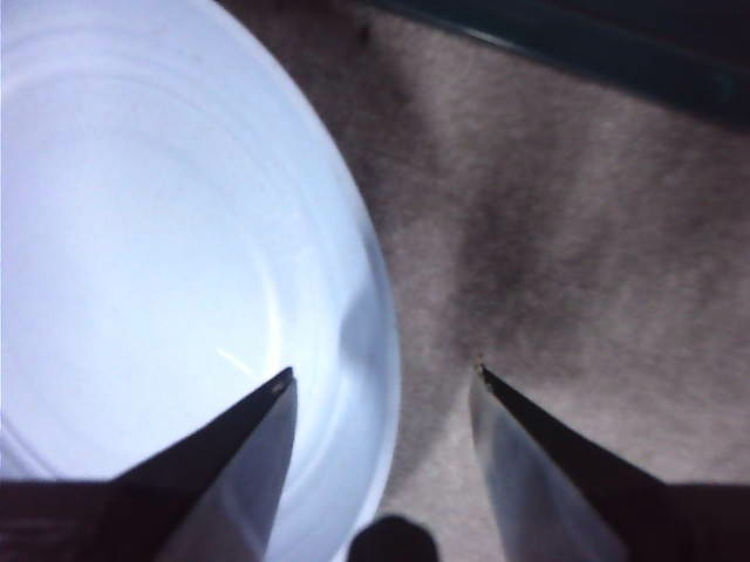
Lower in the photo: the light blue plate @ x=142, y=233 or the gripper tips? the gripper tips
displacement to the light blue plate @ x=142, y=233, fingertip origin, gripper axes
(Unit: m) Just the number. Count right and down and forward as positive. (-0.07, -0.03, 0.04)
